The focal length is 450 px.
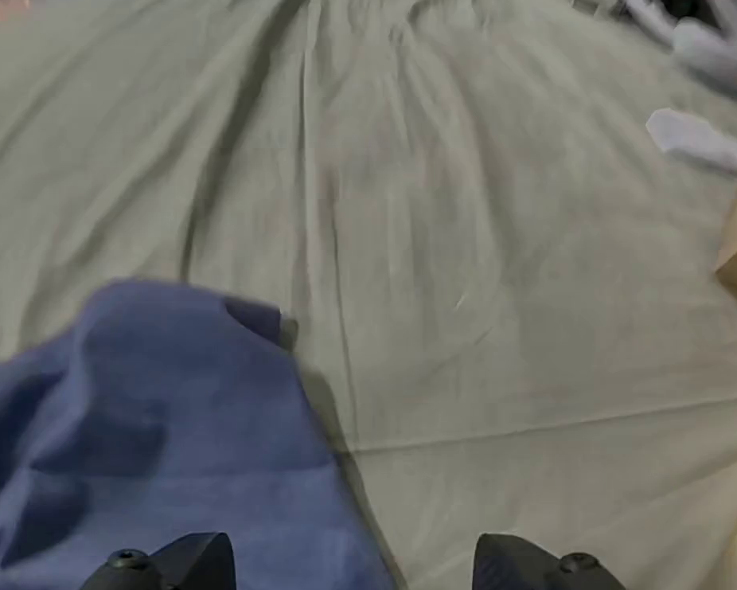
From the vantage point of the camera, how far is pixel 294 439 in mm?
157

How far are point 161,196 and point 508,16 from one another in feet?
1.404

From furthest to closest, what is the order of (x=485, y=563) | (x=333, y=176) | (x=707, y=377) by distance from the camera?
(x=333, y=176) → (x=707, y=377) → (x=485, y=563)

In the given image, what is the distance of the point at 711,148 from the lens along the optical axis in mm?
297

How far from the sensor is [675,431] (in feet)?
0.560

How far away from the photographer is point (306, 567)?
132mm

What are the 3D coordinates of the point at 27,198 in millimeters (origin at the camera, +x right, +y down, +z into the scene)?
(-225, -72, 244)

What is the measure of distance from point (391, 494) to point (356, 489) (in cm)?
1.3

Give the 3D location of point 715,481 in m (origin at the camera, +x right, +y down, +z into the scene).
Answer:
(0.161, 0.079, 0.157)

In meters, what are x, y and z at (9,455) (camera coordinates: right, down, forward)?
(-0.154, 0.063, 0.144)

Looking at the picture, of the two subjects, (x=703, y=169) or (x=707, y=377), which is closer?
(x=707, y=377)

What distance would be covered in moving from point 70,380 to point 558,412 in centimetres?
20.6

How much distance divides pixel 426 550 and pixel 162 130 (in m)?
0.294

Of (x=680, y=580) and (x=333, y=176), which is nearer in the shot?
(x=680, y=580)

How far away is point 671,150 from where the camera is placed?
29.6cm

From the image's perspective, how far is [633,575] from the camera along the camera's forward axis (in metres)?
0.135

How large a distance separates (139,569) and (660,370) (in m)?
0.222

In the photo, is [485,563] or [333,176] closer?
[485,563]

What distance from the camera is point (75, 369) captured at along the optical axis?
0.162m

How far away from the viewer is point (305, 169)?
0.255m

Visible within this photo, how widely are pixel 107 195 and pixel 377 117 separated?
0.583 feet

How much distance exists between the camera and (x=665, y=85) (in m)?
0.375

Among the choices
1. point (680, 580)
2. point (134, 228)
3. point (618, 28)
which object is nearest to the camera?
point (680, 580)
